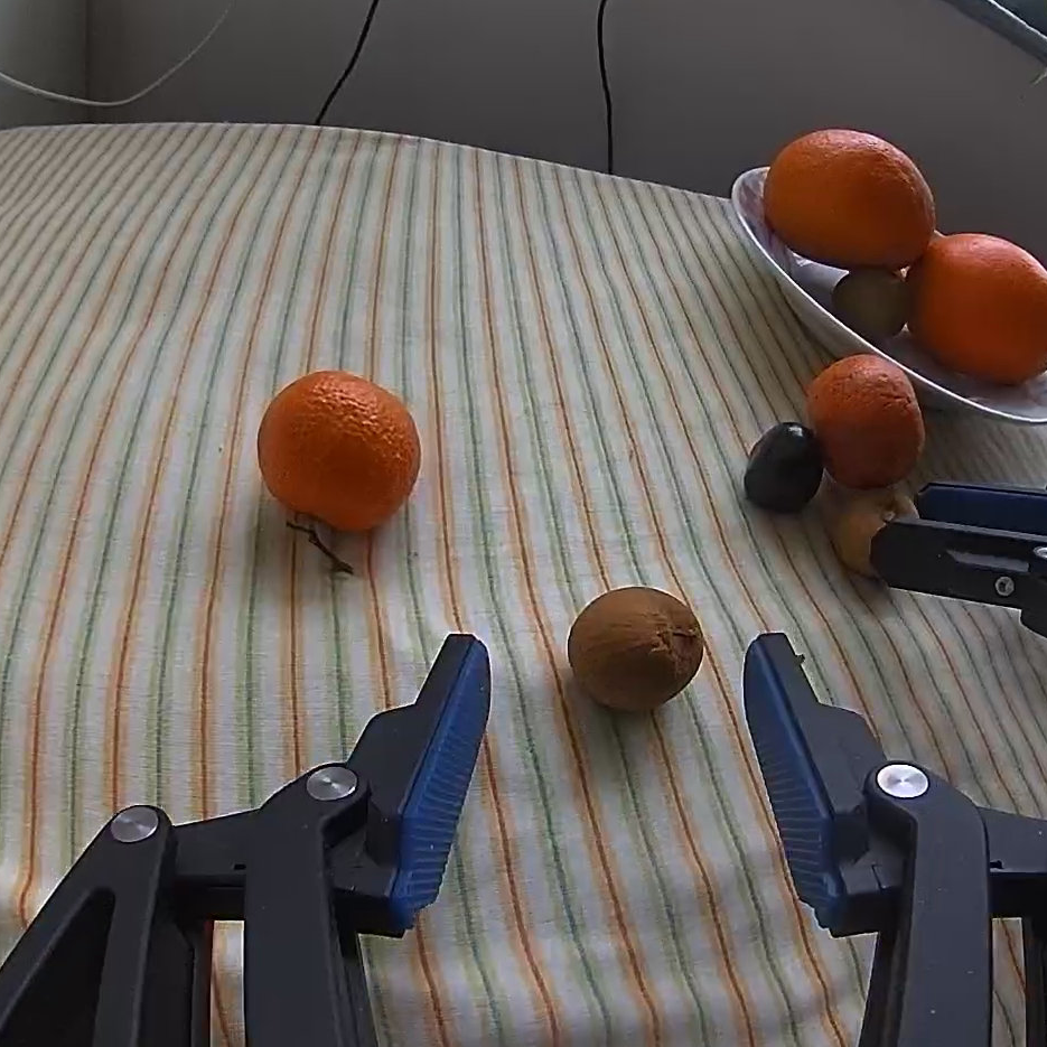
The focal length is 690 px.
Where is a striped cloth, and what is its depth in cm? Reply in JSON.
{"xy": [73, 358], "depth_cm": 14.8}
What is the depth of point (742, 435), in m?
0.214
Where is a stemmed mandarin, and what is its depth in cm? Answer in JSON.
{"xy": [338, 450], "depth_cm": 13.0}
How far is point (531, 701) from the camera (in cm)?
13.2
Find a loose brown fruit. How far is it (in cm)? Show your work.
Pixel: (635, 650)
Endpoints: (580, 687), (691, 607)
Size in the image = √((691 - 580)² + (687 - 607)²) = 137 px
Actual size ≈ 2.7 cm
Distance from the camera = focal length × actual size / size in the image = 690 × 2.7 / 137 = 13.6 cm
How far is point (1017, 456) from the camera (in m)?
0.268
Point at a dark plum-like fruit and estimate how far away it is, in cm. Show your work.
Pixel: (784, 465)
Endpoints: (773, 513), (796, 422)
Size in the image = √((796 - 773)² + (513 - 422)²) = 94 px
Actual size ≈ 2.7 cm
Distance from the camera = focal length × actual size / size in the image = 690 × 2.7 / 94 = 19.8 cm
